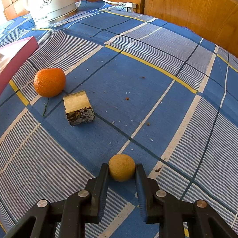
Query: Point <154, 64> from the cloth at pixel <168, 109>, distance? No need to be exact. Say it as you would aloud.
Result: Eight centimetres.
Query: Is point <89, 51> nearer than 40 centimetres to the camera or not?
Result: Yes.
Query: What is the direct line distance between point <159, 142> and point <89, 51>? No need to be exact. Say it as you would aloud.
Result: Eighteen centimetres.
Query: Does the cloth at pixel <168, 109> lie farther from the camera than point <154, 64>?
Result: No.
